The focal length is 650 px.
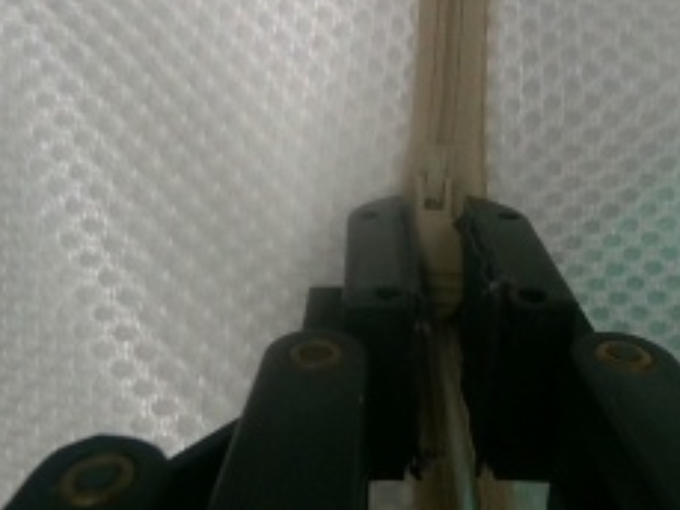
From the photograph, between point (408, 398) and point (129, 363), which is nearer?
point (408, 398)

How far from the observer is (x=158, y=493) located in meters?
0.057

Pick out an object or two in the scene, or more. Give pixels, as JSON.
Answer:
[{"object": "mesh bag", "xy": [185, 167]}]

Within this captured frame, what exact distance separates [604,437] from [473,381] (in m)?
0.022

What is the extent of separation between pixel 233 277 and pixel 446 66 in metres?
0.051

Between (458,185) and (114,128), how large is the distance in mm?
59

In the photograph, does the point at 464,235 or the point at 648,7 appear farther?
the point at 648,7

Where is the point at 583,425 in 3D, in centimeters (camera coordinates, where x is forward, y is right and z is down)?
(6.5, 2.5, 1.7)

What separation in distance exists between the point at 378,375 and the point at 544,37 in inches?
2.82

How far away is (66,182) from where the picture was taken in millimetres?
111

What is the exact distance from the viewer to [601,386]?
0.205ft

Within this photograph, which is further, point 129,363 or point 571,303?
point 129,363

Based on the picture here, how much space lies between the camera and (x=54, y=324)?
0.372 ft

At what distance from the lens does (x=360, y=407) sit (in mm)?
62

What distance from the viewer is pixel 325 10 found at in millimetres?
110

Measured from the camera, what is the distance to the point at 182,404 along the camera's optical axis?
0.359ft

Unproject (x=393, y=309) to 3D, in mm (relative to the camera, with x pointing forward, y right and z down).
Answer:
(71, 6, 6)

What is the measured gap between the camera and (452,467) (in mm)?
90
